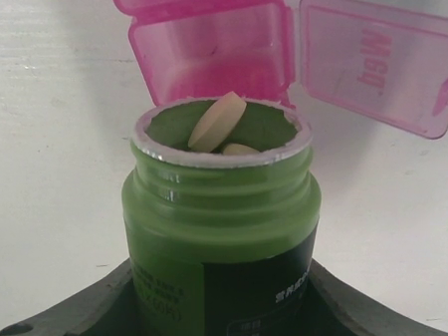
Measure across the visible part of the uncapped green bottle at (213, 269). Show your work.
Physical size ≈ 4.5 cm
Endpoints: (132, 269), (309, 269)
Apparent size = 309 - 132 = 177 px
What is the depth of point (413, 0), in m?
0.110
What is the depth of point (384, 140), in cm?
15.4
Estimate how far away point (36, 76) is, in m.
0.127
